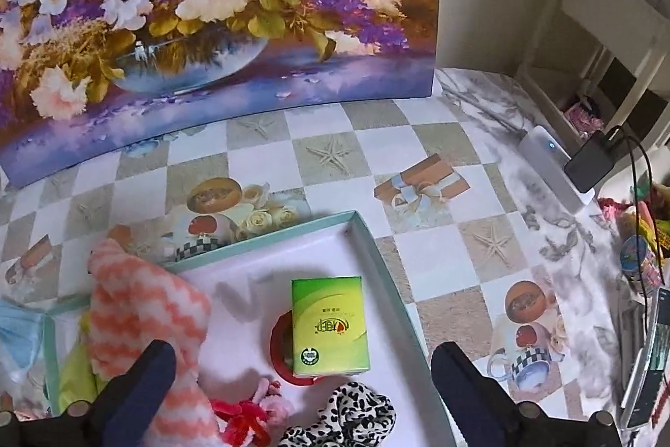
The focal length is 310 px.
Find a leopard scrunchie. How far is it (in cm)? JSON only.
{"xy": [336, 441], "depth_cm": 17.0}
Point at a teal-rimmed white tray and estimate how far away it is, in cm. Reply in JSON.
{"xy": [389, 280], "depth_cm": 21.6}
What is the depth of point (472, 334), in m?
0.223
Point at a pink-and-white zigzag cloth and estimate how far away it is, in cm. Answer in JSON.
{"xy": [142, 315], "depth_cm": 14.9}
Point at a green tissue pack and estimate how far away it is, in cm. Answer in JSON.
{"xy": [328, 324], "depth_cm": 18.9}
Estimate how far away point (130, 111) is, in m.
0.286
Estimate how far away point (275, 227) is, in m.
0.266
